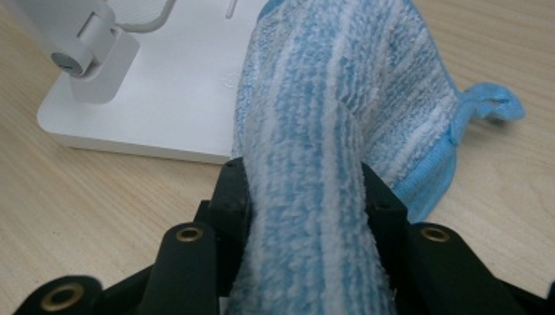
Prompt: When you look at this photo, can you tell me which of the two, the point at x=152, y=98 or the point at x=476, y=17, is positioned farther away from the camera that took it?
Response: point at x=476, y=17

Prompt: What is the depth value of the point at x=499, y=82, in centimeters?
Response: 17.1

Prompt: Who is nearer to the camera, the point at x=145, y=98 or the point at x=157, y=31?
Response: point at x=145, y=98

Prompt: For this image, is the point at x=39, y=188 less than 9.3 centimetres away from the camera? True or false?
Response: False

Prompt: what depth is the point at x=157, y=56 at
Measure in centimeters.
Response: 17.9

